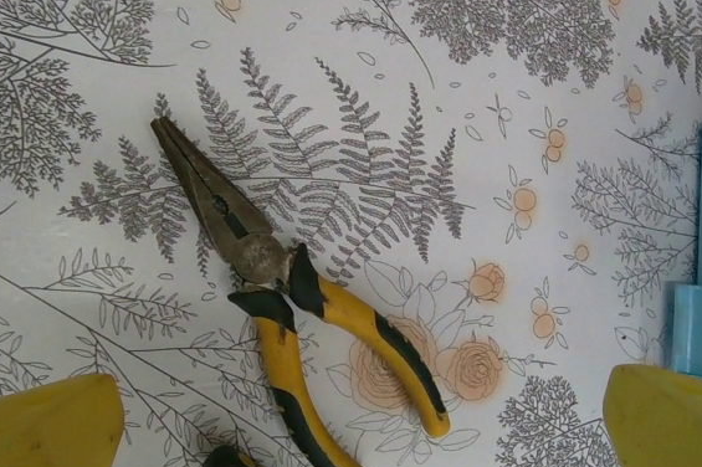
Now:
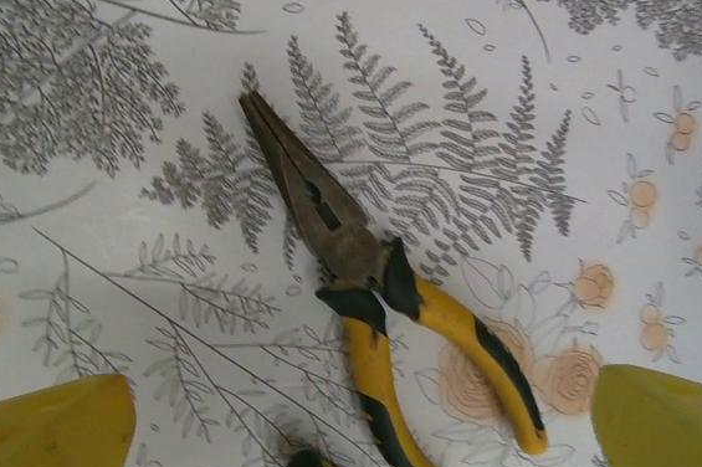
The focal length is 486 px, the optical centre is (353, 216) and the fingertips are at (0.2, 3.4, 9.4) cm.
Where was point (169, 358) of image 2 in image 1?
[89, 365]
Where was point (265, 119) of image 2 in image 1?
[175, 142]
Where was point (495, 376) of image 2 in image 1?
[398, 367]
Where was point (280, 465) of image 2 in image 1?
[200, 462]
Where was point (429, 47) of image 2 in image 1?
[325, 77]
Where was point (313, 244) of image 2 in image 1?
[223, 251]
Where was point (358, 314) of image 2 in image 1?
[267, 314]
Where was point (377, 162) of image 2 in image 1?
[282, 178]
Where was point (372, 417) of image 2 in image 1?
[284, 409]
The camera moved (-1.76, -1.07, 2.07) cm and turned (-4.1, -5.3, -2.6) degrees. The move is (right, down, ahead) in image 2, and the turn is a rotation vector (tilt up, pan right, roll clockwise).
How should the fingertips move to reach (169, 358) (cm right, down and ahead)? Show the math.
Match in image 1: (89, 365)
Lens distortion: small
Corrected for the turn = (89, 365) rotated by (4.1, 5.3, 2.6) degrees = (143, 312)
Disparity in y = 312 - 358 = -46 px
Pixels from centre = 312 - 216 = 96 px
Depth = (focal length * move down - pixels from centre * move ahead) / disparity = (486 * (-1.07) - 96 * 2.07) / (-46) = (-520.02 - 198.72) / (-46) = -718.74 / (-46) = 15.6 cm
Right of the camera = (x - centre x) * depth / focal length = (169 - 353) * 15.6 / 486 = -5.9 cm
Down from the camera = (y - centre y) * depth / focal length = (358 - 216) * 15.6 / 486 = 4.6 cm
Offset = (right, down, depth) - fingertips = (-5.9, 4.6, 15.6) - (0.2, 3.4, 9.4) = (-6.1, 1.2, 6.2) cm
Is that point where the fingertips would close? no
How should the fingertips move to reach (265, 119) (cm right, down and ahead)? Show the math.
Match in image 1: (175, 142)
Lens distortion: small
Corrected for the turn = (175, 142) rotated by (4.1, 5.3, 2.6) degrees = (227, 102)
Disparity in x = 227 - 265 = -38 px
Pixels from centre = 227 - 353 = -126 px
Depth = (focal length * move right - pixels from centre * move ahead) / disparity = (486 * (-1.76) - (-126) * 2.07) / (-38) = (-855.36 - (-260.82)) / (-38) = -594.54 / (-38) = 15.6 cm
Right of the camera = (x - centre x) * depth / focal length = (265 - 353) * 15.6 / 486 = -2.8 cm
Down from the camera = (y - centre y) * depth / focal length = (119 - 216) * 15.6 / 486 = -3.1 cm
Offset = (right, down, depth) - fingertips = (-2.8, -3.1, 15.6) - (0.2, 3.4, 9.4) = (-3.0, -6.5, 6.2) cm
Is that point where the fingertips would close? no
